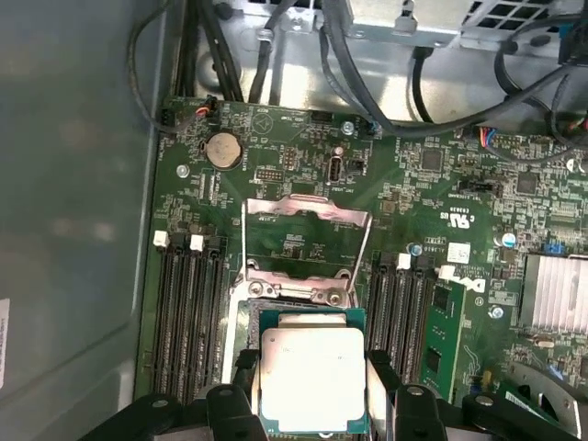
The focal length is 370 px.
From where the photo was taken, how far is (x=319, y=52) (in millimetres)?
229

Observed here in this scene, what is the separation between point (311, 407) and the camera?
15.2cm

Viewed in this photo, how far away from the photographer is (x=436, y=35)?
13.6 centimetres

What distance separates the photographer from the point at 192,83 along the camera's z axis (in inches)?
9.07

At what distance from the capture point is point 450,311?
0.624ft

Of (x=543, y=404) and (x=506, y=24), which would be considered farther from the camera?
(x=506, y=24)

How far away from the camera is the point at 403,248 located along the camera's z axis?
0.217 meters

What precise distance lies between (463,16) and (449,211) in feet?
0.369

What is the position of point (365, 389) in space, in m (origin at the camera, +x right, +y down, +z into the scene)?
(0.031, 0.069, 0.152)

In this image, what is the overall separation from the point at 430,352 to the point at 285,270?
0.094m

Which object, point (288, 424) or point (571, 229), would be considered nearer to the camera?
point (288, 424)

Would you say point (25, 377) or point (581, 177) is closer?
point (25, 377)

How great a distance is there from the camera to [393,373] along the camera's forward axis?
0.412 feet

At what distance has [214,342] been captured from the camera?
21.7 centimetres

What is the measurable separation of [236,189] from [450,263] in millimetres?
135

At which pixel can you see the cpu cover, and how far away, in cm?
[308, 204], 16.8 cm

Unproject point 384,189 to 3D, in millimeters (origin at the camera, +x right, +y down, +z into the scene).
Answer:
(55, -21, 217)

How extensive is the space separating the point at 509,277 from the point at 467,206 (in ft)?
0.161
